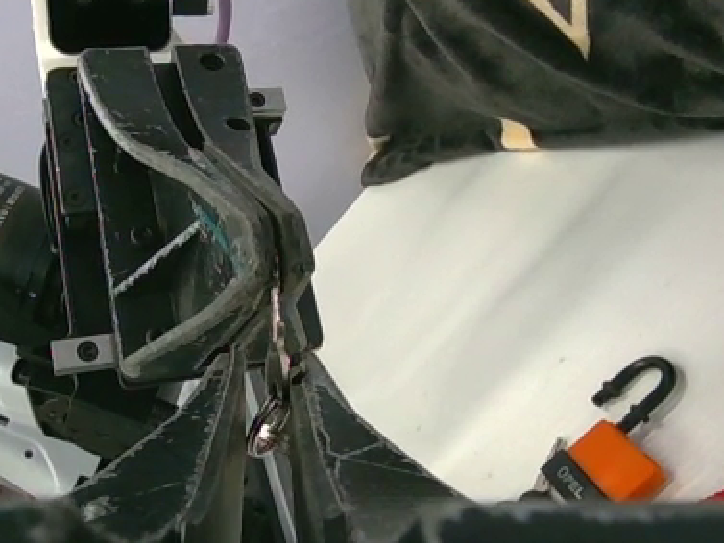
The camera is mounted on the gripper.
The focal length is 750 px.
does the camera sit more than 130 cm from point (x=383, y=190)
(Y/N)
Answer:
N
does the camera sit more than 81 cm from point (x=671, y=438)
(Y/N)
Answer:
N
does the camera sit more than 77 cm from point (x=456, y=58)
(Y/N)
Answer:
N
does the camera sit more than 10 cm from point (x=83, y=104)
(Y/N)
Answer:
Y
